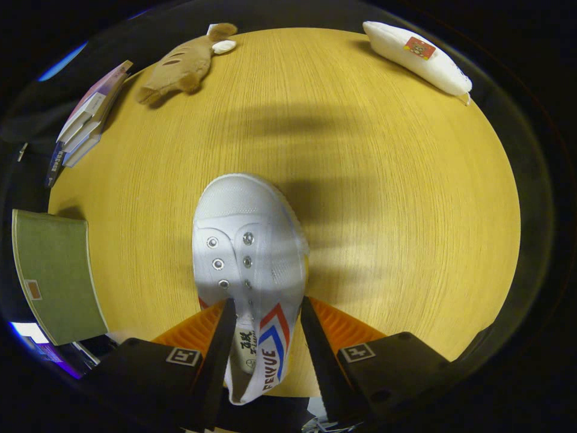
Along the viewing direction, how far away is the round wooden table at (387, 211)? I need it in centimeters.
approx. 15.5 cm
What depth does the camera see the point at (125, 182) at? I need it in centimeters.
approx. 21.2 cm
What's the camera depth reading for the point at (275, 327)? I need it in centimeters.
approx. 11.6 cm
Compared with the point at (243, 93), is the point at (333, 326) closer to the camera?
yes
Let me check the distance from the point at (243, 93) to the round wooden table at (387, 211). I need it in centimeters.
approx. 22.0 cm
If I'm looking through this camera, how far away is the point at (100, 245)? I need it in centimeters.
approx. 21.4 cm
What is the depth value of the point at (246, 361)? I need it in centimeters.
approx. 11.9 cm
